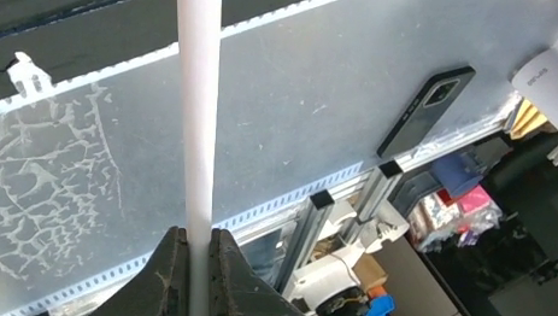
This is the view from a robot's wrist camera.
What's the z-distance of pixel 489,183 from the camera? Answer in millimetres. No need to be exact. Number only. 3966
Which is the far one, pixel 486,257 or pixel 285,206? pixel 486,257
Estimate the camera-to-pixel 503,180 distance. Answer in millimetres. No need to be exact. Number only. 3916
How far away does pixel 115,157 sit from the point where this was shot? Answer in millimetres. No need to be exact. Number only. 446
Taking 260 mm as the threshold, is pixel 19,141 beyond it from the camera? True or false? True
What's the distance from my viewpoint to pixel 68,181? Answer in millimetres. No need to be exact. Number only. 437
